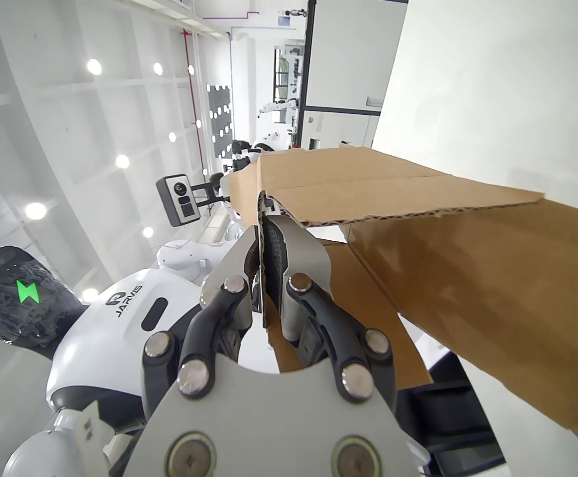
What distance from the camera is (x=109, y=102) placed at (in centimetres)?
363.3

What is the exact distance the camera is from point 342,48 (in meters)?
0.751

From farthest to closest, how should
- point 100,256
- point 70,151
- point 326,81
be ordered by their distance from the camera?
point 100,256, point 70,151, point 326,81

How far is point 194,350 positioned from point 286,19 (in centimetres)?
692.5

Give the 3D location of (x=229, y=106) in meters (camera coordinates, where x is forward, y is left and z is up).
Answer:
(6.067, 1.427, 3.542)

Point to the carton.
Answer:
[451,253]

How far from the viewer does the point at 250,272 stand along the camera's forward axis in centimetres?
9.9

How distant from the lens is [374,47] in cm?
74.0

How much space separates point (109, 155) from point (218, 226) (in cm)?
303.5

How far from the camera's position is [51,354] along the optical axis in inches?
16.09

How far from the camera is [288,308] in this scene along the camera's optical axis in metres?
0.082

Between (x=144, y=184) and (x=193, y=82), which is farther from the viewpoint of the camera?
(x=193, y=82)

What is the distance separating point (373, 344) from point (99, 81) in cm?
518.1

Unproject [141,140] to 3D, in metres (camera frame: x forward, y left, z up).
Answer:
(4.344, 2.811, 1.859)

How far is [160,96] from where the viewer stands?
15.583ft

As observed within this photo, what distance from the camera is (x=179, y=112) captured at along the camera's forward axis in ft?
17.794

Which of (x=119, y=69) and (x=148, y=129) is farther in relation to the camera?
(x=148, y=129)

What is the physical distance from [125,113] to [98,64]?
0.831 metres
